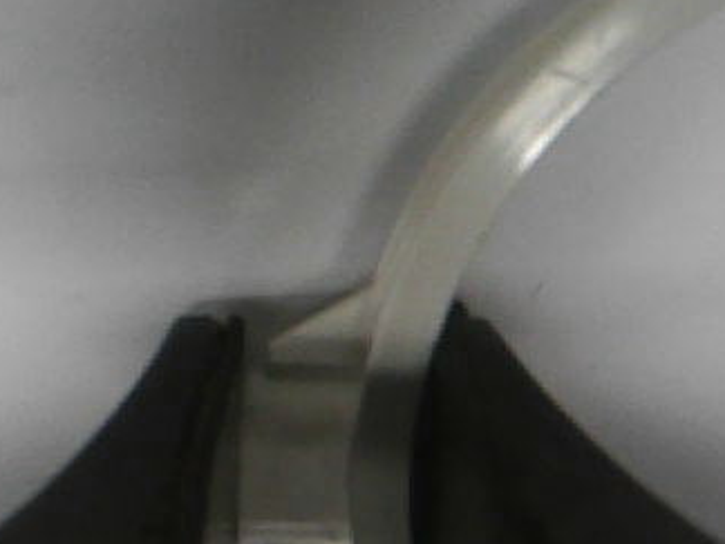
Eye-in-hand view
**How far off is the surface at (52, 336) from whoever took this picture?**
12.2 cm.

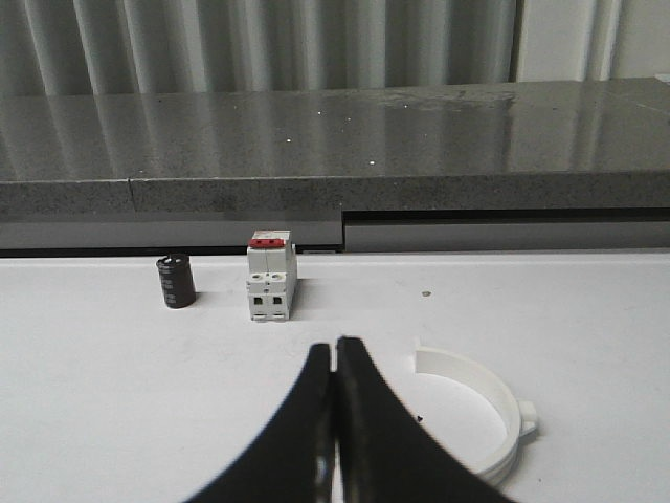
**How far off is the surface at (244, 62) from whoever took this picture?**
103.9 cm.

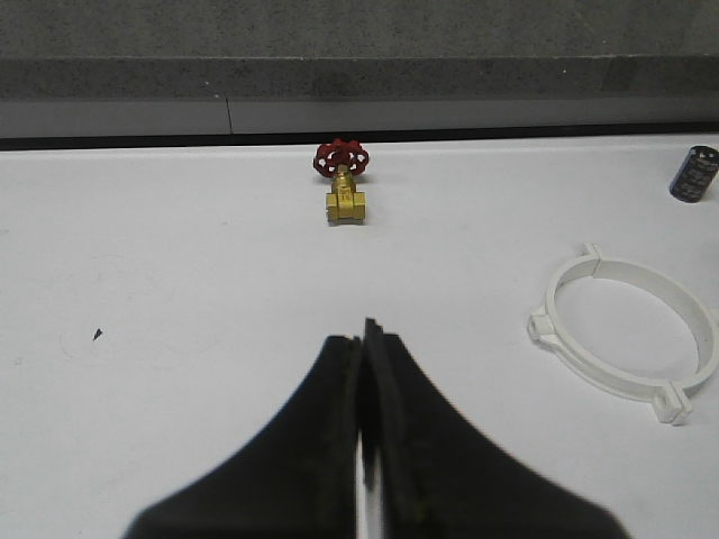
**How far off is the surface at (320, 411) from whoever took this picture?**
8.8 cm.

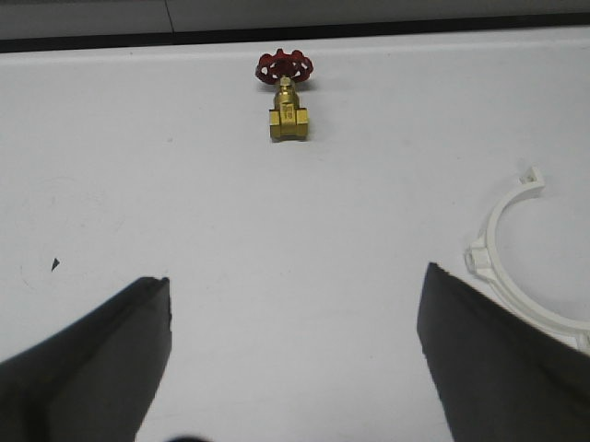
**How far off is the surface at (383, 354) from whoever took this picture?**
31.8 cm.

